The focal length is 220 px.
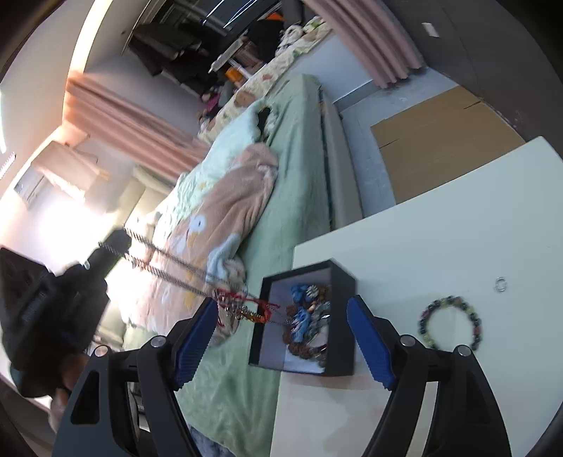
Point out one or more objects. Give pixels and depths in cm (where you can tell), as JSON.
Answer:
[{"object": "dark bead bracelet", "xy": [450, 327]}, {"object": "chain", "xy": [165, 275]}, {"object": "small ring", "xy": [500, 284]}, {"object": "black box", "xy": [341, 281], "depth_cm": 21.9}, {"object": "green sheet", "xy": [299, 176], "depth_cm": 50.9}, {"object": "table", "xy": [440, 229], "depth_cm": 19.3}]

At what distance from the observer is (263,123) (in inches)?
32.02

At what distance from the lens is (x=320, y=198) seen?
0.52 metres

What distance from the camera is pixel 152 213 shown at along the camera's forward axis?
1.42m

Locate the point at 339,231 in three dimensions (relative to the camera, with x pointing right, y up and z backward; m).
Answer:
(0.083, 0.014, -0.308)

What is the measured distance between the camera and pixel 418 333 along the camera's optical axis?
0.544ft

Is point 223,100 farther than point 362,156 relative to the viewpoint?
Yes

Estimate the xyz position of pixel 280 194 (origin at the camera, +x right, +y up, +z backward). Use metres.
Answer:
(-0.002, 0.110, -0.509)

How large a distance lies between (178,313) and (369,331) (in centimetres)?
43.5

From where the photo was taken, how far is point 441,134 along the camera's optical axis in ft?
2.27

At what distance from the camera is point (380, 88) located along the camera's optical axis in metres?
1.19

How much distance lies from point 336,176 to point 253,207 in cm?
32.9

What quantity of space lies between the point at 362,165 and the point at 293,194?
71.9 centimetres

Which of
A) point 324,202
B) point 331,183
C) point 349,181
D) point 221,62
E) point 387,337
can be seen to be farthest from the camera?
point 221,62

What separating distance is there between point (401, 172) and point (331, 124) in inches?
16.47

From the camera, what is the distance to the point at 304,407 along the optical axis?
0.663ft

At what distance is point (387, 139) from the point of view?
946 millimetres

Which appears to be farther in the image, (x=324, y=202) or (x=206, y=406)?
(x=324, y=202)
